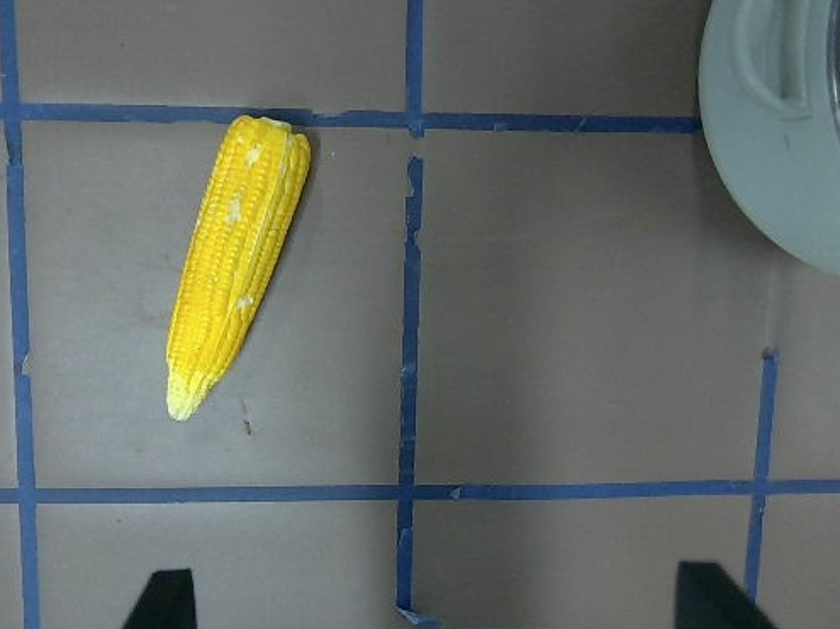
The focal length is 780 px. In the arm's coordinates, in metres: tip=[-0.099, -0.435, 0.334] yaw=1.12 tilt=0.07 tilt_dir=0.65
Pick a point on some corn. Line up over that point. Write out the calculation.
Corn: pixel (263, 160)
Spot straight below the gripper: (352, 319)
Gap right in the image ≈ -0.051 m
Gap up in the image ≈ 0.098 m
Image right, in the arm's axes = (cos(yaw), sin(yaw)) = (cos(1.12), sin(1.12)) = (0.436, 0.900)
Image up, in the arm's axes = (-sin(yaw), cos(yaw)) = (-0.900, 0.436)
Move = gap right × image right + gap up × image up = -0.051 × (0.436, 0.900) + 0.098 × (-0.900, 0.436) = (-0.110, -0.003) m
Goal = tip + move = (-0.099, -0.435) + (-0.110, -0.003) = (-0.209, -0.438) m
Distance to move = √((-0.110)² + (-0.003)²) = 0.110 m
Lined up before moving (within 0.02 m)? 0.110 ≥ 0.02, so no
